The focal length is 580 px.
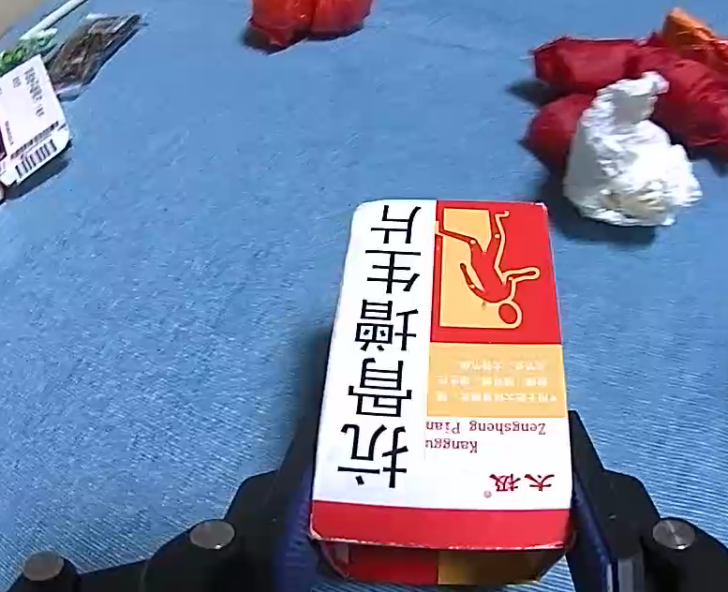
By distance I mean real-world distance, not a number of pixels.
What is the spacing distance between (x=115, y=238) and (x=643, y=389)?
20.9cm

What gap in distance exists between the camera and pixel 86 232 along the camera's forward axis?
0.231 meters

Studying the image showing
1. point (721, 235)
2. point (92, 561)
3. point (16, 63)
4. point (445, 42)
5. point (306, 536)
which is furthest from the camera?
point (16, 63)

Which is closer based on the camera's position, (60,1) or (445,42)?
(445,42)

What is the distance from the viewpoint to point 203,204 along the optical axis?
234mm

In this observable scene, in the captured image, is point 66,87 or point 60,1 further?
point 60,1

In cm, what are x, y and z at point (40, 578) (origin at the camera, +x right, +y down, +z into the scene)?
(-4.9, 4.1, 6.8)

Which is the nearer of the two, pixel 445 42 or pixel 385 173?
pixel 385 173

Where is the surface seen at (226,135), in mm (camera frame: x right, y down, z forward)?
(-67, -76, 263)

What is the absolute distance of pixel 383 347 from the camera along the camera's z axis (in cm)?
11.2

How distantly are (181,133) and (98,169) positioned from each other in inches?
1.79

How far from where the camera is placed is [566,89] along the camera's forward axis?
0.243 meters

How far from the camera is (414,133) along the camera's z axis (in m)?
0.250

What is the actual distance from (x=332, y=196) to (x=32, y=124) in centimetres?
17.7

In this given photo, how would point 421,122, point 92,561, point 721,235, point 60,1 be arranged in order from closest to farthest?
point 92,561 < point 721,235 < point 421,122 < point 60,1

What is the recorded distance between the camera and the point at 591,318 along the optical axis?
0.599 ft

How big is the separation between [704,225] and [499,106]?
0.367ft

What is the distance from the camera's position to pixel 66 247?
227 millimetres

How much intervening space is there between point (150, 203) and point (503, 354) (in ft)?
0.605

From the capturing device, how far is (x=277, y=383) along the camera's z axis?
7.05 inches

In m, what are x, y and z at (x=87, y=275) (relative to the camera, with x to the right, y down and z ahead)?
(-0.113, -0.007, 0.215)

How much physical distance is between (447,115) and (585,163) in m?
0.088

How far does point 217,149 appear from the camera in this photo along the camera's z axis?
256 mm
